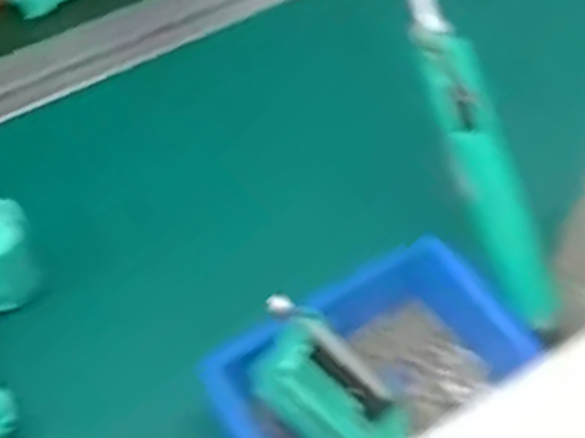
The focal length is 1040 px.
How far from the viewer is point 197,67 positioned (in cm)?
70.5

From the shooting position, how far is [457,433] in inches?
16.78

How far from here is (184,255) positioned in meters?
0.633

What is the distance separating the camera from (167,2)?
2.422 ft

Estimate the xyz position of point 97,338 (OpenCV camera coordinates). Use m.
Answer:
(-0.109, 0.065, 0.584)

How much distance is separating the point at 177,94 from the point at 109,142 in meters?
0.060

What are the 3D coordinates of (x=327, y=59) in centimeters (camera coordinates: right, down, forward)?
(2.3, -10.9, 70.1)

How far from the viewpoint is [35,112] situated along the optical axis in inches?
26.44

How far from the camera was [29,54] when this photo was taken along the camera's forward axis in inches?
27.62

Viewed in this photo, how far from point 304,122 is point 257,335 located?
203 millimetres

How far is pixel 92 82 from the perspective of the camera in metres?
0.692

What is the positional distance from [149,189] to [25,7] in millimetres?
178

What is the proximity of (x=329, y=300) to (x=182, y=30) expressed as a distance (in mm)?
271

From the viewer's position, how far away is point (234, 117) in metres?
0.683

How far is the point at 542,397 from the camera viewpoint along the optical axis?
1.425ft

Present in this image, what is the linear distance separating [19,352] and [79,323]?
0.119 feet

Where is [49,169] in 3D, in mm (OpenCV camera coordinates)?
(-153, -32, 646)
